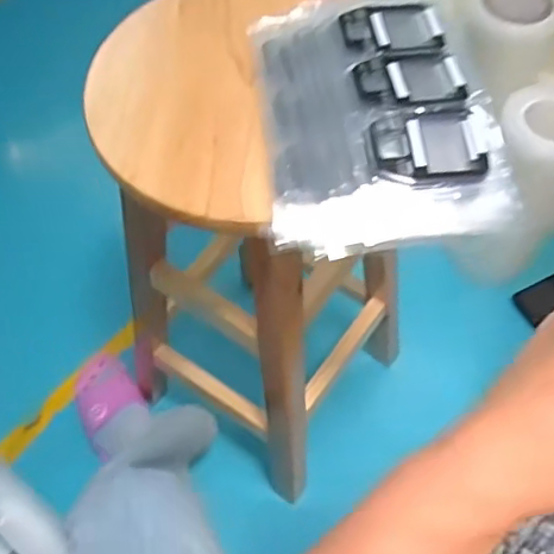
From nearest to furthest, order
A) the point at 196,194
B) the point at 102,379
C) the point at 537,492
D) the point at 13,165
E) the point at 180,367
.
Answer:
the point at 537,492 → the point at 196,194 → the point at 180,367 → the point at 102,379 → the point at 13,165

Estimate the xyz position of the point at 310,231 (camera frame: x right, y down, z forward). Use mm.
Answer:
(24, -32, 490)

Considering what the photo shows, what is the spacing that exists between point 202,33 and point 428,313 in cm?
66.3

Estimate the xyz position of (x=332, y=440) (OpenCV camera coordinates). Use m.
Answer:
(0.084, 0.248, 1.053)

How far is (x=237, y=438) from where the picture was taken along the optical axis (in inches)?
40.26

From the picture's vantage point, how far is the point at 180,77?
588 millimetres

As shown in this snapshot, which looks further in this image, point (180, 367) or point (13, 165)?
point (13, 165)

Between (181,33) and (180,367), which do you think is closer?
(181,33)

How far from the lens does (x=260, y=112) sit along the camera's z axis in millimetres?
562

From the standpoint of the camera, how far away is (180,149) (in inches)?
21.57

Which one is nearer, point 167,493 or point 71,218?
point 167,493

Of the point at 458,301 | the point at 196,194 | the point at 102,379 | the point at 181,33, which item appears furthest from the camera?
the point at 458,301

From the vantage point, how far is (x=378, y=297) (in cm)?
92.4

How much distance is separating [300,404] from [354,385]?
28.3 cm

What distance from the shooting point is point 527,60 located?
0.998m

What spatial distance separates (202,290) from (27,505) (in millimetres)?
264

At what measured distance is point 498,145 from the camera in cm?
46.9

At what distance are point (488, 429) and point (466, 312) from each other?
0.918m

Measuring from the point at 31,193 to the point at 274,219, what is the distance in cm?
141.3

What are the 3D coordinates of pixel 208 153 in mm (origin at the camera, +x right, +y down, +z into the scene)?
(-54, -97, 547)

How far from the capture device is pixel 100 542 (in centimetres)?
50.5

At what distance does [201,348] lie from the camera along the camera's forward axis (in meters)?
0.922

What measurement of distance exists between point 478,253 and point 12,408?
3.900 ft
